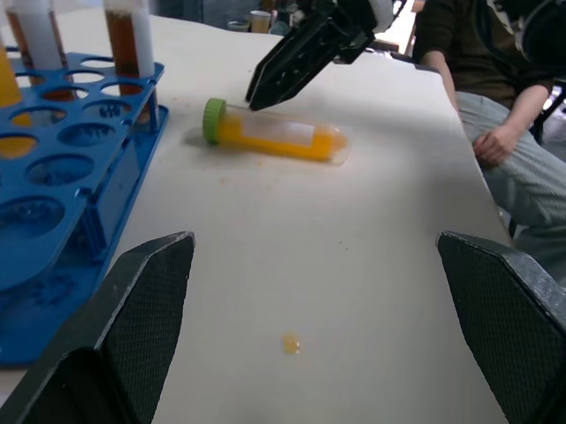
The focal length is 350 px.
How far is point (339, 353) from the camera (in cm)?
14.8
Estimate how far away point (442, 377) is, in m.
0.14
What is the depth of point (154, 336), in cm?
7.2
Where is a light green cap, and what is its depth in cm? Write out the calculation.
Pixel: (215, 108)
Edge pixels: (207, 141), (217, 98)
Size in the image = sqrt((217 - 207)**2 + (141 - 98)**2) = 44 px
True size ~ 3.4 cm
Depth = focal length * true size / size in the image = 350 * 3.4 / 44 = 27.0 cm
